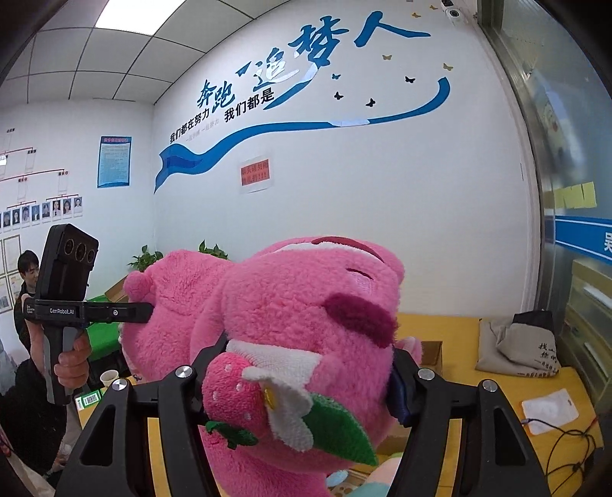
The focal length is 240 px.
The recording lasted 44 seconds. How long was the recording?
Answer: 44 seconds
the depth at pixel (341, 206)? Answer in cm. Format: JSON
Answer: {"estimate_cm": 106.5}
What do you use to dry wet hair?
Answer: A towel or a hair dryer
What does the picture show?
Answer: A gripper holds a pink plush toy over a table in a room with Chinese lettering on the wall, while a hand holds a black device at the left.
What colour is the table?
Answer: The table is yellow.
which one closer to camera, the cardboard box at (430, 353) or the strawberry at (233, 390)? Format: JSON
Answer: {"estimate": "strawberry"}
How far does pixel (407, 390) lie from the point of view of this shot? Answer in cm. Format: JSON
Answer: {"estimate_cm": 7.1}
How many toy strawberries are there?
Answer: There is one toy strawberry.
